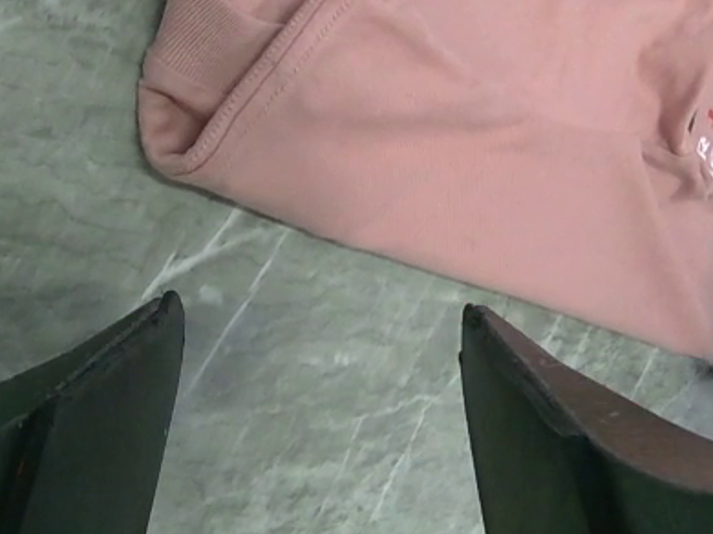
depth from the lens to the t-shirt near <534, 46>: 280 millimeters
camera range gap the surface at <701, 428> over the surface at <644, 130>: 144 millimeters
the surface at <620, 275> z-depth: 368 millimeters
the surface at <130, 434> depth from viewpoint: 117 millimeters
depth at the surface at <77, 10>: 168 millimeters
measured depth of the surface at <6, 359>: 173 millimeters
